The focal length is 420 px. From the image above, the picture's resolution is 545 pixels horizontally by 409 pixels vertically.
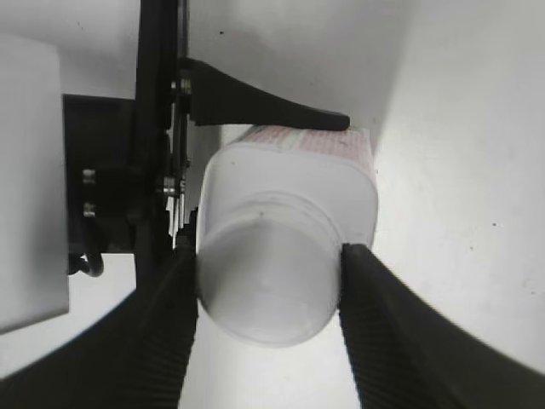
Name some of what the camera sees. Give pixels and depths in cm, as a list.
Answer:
- cap (268, 285): 10.5 cm

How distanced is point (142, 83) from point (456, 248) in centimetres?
17.5

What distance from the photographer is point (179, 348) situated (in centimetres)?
10.0

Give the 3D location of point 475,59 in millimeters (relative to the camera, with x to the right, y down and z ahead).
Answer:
(90, -58, 190)

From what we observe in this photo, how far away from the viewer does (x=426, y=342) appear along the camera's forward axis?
72 millimetres

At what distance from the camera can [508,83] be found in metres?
0.191

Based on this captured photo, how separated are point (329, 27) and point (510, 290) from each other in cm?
16.6

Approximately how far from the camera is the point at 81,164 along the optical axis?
14.8cm

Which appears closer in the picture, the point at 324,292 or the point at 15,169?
the point at 15,169

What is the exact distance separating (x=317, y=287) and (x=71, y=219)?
96 mm

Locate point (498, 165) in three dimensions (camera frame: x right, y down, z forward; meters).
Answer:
(0.108, -0.011, 0.204)

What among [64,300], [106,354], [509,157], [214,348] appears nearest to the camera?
[106,354]

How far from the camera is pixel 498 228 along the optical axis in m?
0.214

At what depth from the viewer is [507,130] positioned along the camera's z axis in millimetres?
197

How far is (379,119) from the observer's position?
20.8 centimetres

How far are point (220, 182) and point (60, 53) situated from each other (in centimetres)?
16.6

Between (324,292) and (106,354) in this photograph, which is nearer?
(106,354)

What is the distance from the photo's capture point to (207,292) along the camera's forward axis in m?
0.108
